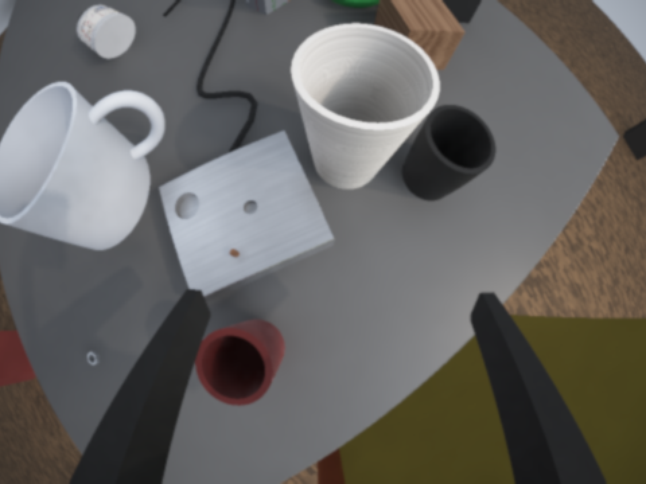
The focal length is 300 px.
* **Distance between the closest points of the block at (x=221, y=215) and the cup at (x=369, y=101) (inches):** 0.4
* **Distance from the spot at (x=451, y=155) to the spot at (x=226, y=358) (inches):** 7.9
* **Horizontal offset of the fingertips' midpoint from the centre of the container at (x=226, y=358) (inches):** 2.2
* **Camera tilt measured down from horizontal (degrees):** 80
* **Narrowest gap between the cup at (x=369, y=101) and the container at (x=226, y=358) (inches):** 3.7
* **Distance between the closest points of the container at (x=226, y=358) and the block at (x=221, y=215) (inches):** 0.9
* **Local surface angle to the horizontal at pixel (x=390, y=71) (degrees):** 84
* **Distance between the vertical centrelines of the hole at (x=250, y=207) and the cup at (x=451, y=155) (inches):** 4.9
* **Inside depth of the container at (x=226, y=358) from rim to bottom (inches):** 2.2
